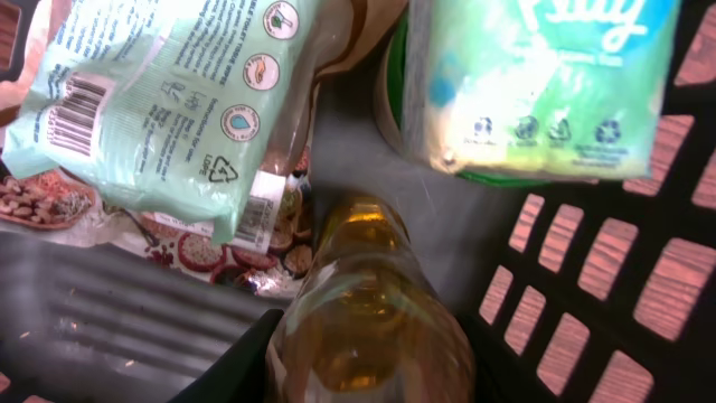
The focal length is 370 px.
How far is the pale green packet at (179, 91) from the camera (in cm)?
11.8
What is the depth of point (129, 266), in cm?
18.6
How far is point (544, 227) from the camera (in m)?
0.151
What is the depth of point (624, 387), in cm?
10.1
